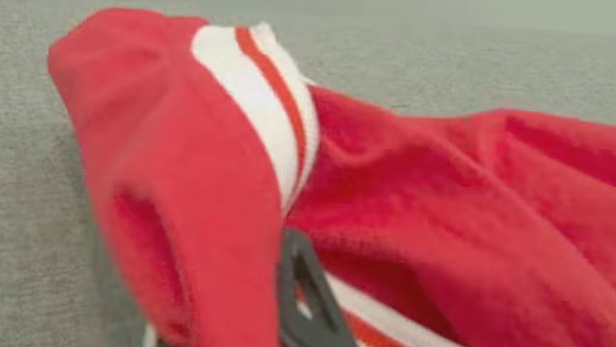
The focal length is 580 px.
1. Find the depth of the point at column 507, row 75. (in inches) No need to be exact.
About 14in from the camera.
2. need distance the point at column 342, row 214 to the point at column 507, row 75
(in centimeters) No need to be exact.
It comes to 26cm.
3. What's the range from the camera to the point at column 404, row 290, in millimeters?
Somewhere near 117mm.
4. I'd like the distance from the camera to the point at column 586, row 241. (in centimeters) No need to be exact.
It's about 14cm away.
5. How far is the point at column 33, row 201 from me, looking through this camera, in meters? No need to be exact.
Looks like 0.15m.
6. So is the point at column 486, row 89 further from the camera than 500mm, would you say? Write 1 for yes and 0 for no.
0
